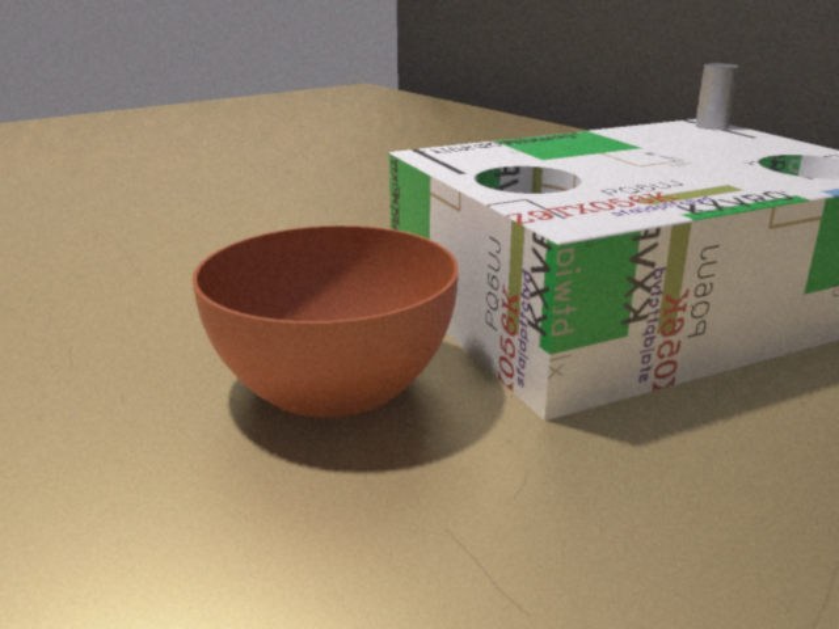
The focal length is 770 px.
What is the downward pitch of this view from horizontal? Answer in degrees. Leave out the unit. 25
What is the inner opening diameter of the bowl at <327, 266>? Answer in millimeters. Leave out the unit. 95
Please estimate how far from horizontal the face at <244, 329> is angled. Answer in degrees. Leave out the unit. 88
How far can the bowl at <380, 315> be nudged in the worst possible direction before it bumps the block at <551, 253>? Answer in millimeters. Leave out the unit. 11
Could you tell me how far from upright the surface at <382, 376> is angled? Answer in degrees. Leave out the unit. 23
